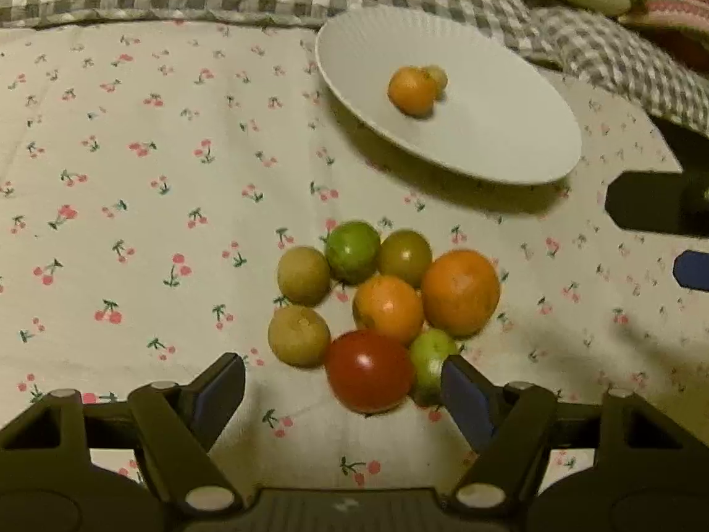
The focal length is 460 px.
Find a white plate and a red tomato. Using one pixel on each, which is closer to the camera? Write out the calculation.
White plate: at (503, 125), depth ≈ 34.6 cm
Red tomato: at (369, 370), depth ≈ 18.2 cm
Comparison: 18.2 < 34.6
Closer to the camera: red tomato
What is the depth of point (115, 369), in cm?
18.2
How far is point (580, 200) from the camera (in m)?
0.33
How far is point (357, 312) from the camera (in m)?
0.21
